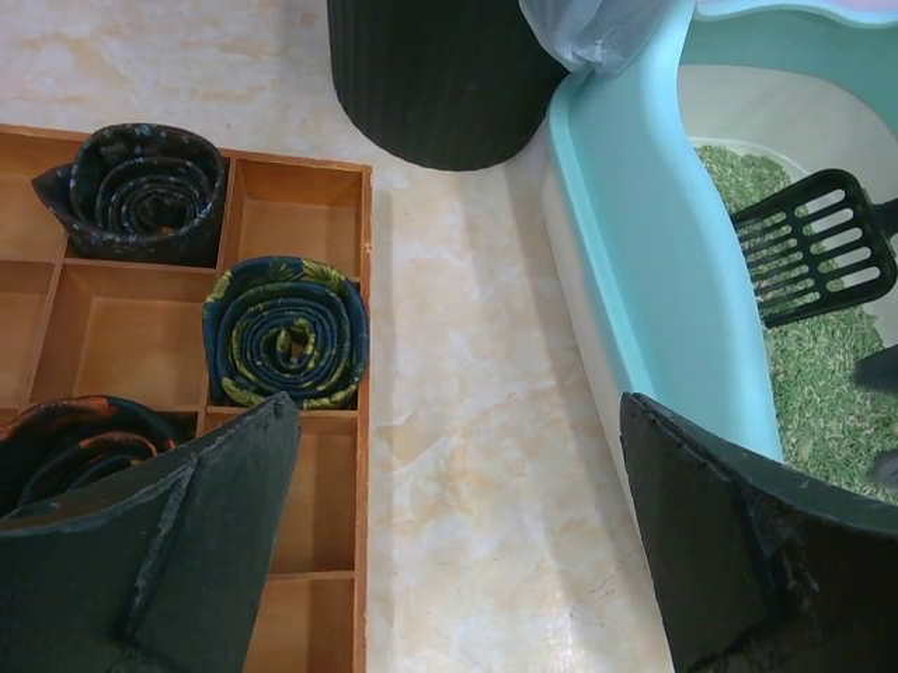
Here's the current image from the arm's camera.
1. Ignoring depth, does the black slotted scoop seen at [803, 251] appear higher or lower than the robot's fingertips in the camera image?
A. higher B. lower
A
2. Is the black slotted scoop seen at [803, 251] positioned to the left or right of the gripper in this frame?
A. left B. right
B
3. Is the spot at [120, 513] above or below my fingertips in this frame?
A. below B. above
A
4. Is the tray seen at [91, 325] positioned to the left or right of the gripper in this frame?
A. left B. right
A
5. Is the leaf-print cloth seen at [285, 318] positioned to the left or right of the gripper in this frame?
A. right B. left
B
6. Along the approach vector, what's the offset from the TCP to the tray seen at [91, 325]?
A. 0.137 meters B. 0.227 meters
A
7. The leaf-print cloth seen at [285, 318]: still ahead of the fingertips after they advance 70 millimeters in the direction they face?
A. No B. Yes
B
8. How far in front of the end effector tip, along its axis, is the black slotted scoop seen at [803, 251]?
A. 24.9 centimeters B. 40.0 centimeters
A
